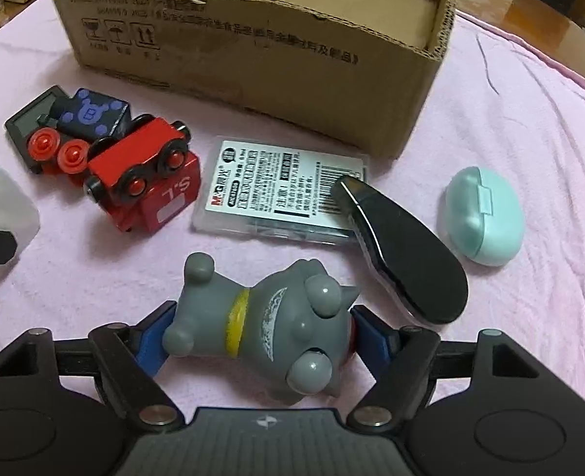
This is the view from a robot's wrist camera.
Please tell me the depth of the spot at pixel (410, 160) as seen from the camera. Measure in centimeters. Round it. 21 cm
Tell me the distance from the camera to the spot at pixel (246, 58). Measure in centimeters. Round it. 17 cm
The spot at pixel (225, 334) — depth? Measure in centimeters. Round it. 11 cm
Which object has the greater depth, the spot at pixel (190, 53) or the spot at pixel (550, 165)? The spot at pixel (550, 165)
need distance the spot at pixel (410, 160) to the spot at pixel (190, 53)
Measure in centimeters. Round it. 14 cm
Does the gap between the lens and the spot at pixel (45, 44) exceed 40 cm? Answer yes or no. No
